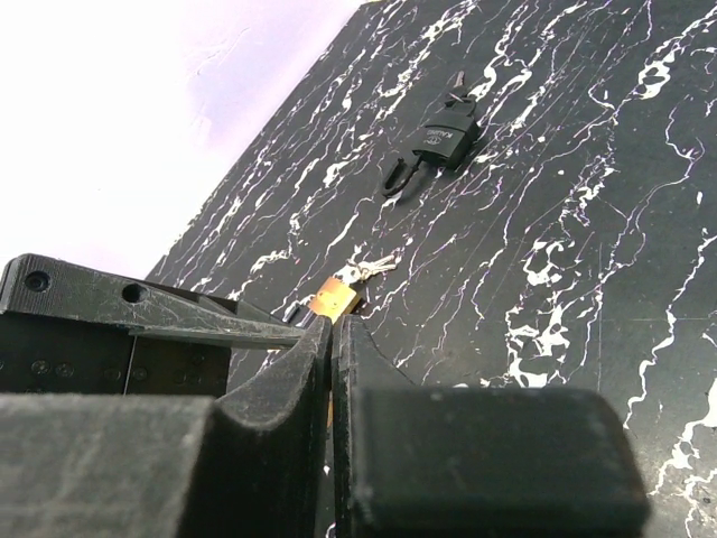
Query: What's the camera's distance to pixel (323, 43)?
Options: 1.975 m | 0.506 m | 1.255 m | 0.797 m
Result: 0.797 m
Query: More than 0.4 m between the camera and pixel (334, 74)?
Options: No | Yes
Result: Yes
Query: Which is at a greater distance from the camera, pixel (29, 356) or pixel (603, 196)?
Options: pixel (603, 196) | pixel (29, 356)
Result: pixel (603, 196)
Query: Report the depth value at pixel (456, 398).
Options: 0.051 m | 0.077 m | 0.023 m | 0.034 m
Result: 0.034 m
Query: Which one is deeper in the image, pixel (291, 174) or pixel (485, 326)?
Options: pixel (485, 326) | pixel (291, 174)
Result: pixel (291, 174)
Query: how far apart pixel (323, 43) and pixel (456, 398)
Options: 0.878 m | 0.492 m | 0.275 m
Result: 0.878 m
